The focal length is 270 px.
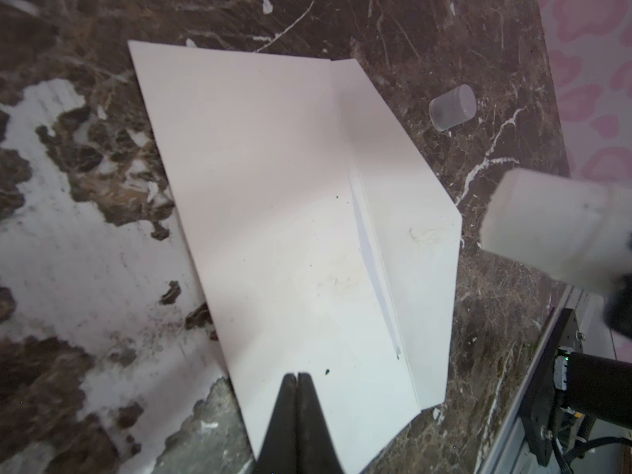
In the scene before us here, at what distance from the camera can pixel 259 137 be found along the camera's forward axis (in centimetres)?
12.7

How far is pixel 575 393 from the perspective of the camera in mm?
316

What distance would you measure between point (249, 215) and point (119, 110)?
0.062 meters

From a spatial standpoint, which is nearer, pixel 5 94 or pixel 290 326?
pixel 5 94

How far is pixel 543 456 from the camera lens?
297 millimetres

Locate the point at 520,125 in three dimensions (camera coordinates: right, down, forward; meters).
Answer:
(0.252, -0.130, 0.351)

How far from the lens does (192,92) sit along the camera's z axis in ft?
0.363

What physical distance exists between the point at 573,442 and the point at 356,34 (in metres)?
0.489

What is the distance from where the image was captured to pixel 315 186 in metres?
0.143

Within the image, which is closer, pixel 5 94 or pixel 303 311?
pixel 5 94

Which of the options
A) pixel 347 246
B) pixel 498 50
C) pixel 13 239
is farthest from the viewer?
pixel 498 50

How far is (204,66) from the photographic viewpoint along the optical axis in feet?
0.375

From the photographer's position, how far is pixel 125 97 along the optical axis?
97mm

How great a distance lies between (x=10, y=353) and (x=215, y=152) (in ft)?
0.308

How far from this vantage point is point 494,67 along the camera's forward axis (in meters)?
0.313

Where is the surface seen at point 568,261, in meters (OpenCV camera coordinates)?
(0.060, 0.005, 0.069)

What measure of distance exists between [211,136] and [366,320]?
0.125m
